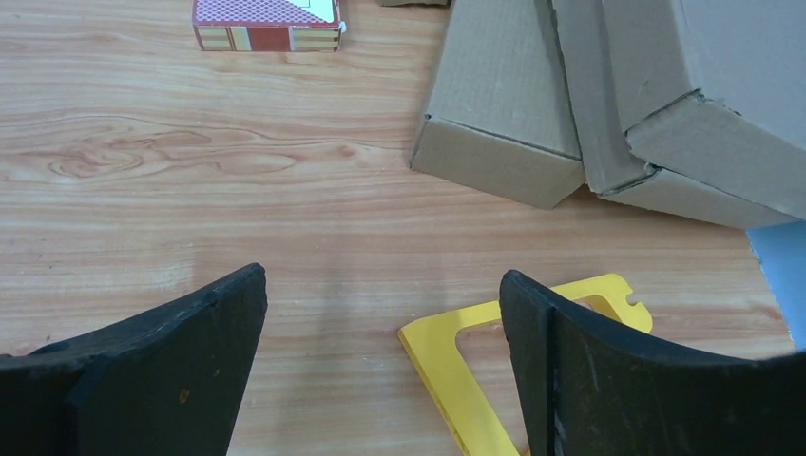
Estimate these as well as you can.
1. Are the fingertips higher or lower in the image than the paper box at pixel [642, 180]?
The fingertips are lower in the image.
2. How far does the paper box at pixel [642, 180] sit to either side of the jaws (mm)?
Looks like 115 millimeters to the right.
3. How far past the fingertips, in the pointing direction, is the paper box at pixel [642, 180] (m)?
Something like 0.05 meters.
